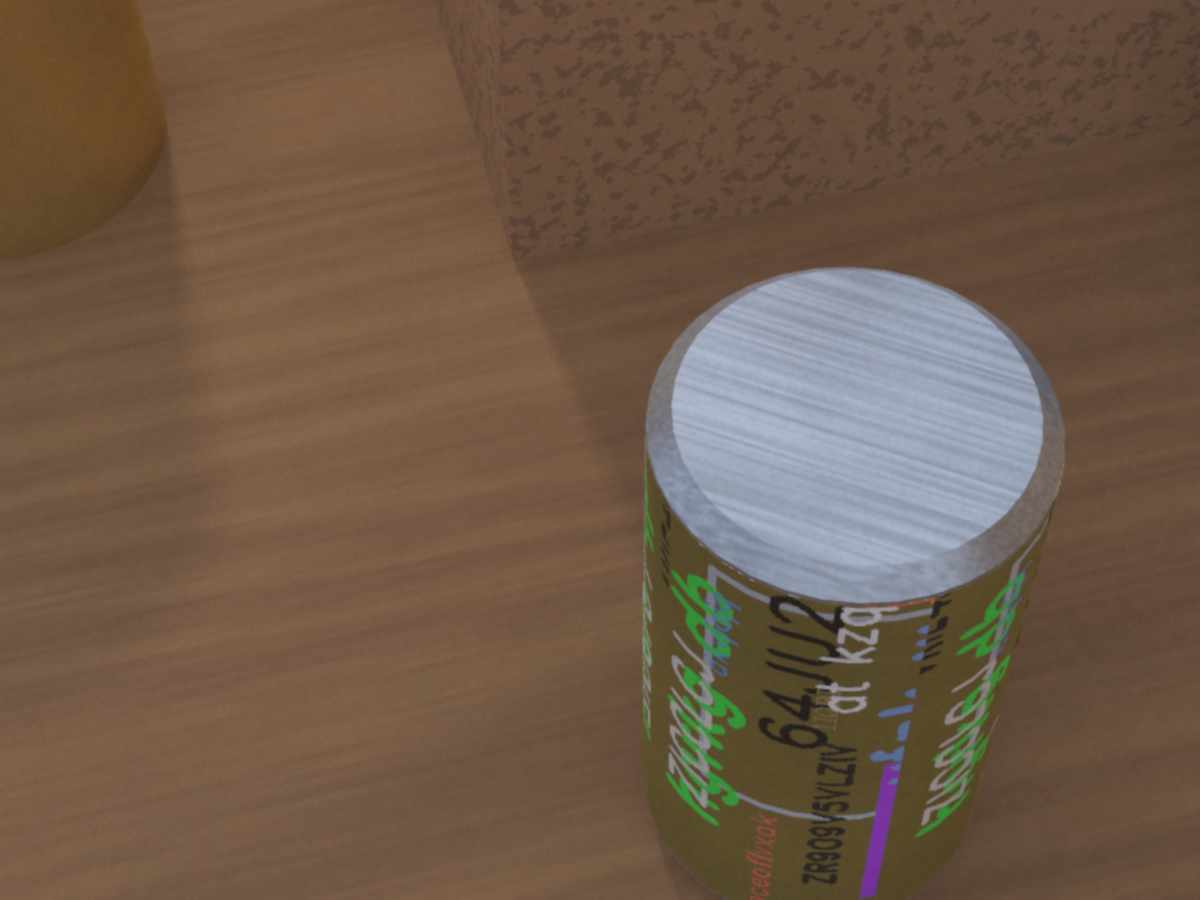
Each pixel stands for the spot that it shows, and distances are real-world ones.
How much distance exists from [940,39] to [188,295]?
0.599 feet

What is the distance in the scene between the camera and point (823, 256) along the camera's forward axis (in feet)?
1.760

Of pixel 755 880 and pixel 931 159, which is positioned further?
pixel 931 159

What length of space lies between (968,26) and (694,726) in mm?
197

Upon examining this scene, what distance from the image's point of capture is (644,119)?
510 millimetres

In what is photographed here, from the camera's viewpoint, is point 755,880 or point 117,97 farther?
point 117,97

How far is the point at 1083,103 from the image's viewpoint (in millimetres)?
544

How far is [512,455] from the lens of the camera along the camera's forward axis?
50.4 cm

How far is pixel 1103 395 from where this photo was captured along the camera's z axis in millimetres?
512

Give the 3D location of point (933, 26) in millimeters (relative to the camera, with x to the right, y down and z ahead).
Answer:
(75, -95, 510)

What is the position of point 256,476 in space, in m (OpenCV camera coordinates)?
(-0.075, 0.006, 0.501)

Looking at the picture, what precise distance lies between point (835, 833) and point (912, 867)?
29 millimetres

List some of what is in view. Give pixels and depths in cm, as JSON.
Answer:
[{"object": "can", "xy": [836, 578], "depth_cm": 34.1}]

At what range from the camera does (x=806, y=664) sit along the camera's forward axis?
357 millimetres

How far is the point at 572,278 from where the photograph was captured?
533mm

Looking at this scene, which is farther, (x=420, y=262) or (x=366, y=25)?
(x=366, y=25)

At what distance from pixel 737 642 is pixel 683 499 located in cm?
2.7

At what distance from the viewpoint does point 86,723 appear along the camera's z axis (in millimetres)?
465
